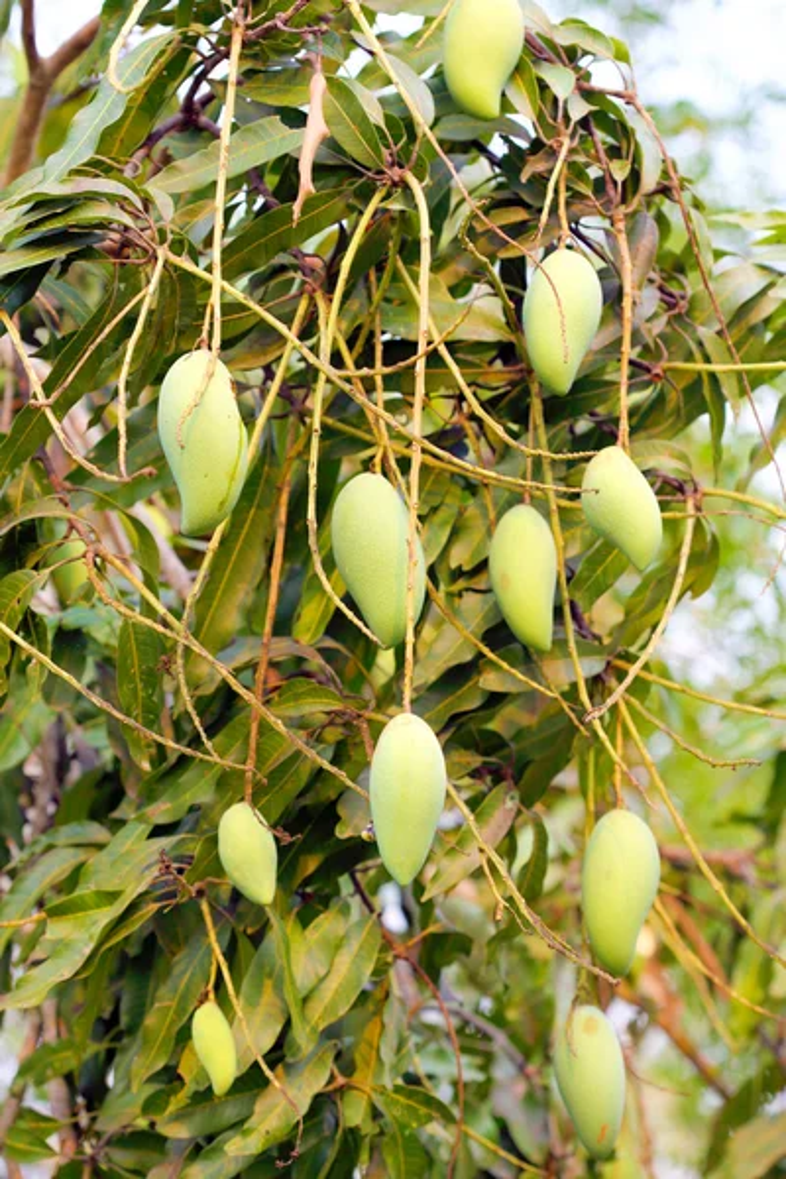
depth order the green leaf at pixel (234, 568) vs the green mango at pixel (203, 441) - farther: the green leaf
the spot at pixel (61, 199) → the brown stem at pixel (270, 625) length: 0.34 m
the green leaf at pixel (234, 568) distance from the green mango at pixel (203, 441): 0.44 m
